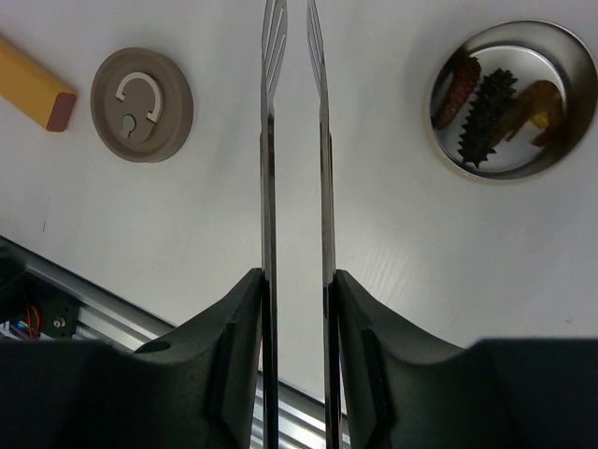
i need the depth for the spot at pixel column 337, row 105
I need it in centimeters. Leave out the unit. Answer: 33.6
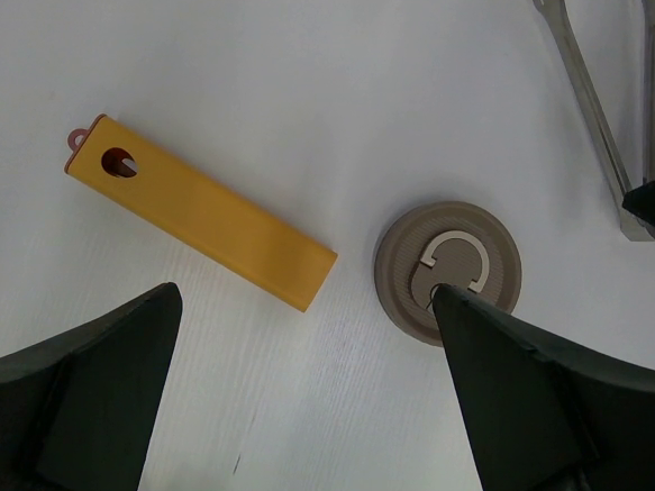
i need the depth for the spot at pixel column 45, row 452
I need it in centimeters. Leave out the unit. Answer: 7.4
